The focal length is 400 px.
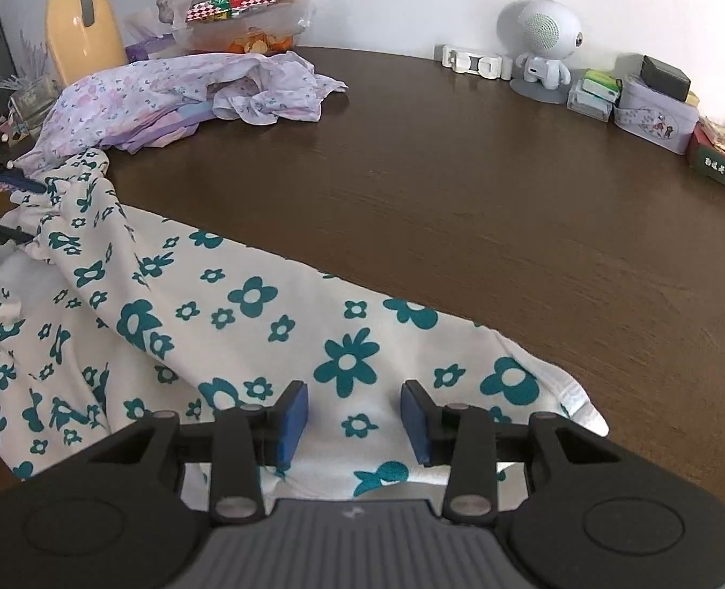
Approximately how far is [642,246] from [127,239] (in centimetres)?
37.2

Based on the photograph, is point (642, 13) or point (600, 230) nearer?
point (600, 230)

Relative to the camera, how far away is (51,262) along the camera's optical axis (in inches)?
10.61

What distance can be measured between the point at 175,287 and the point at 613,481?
23.2cm

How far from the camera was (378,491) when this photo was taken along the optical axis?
13.5cm

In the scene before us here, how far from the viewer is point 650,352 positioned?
7.69 inches

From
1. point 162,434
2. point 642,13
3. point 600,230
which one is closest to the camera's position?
point 162,434

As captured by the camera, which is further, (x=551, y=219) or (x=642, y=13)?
(x=642, y=13)

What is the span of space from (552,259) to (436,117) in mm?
222

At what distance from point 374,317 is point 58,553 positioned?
0.167 meters

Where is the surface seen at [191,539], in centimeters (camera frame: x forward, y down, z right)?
(4.6, 3.5, -2.4)

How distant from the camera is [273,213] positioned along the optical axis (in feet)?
0.960

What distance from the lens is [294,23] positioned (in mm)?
482

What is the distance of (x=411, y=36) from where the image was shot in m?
0.538

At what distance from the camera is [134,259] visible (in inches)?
8.56

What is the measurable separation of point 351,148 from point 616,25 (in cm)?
40.4

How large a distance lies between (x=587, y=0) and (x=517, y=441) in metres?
0.559

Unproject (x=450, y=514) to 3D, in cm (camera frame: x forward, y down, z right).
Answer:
(5.6, 3.5, 1.4)

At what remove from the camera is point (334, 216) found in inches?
11.27

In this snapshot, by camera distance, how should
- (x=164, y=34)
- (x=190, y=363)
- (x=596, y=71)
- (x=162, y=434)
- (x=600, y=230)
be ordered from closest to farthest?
1. (x=162, y=434)
2. (x=190, y=363)
3. (x=600, y=230)
4. (x=596, y=71)
5. (x=164, y=34)

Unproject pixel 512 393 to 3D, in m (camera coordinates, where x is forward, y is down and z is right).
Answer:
(0.144, 0.038, 0.058)

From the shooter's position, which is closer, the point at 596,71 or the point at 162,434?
the point at 162,434

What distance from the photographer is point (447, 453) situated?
94 millimetres
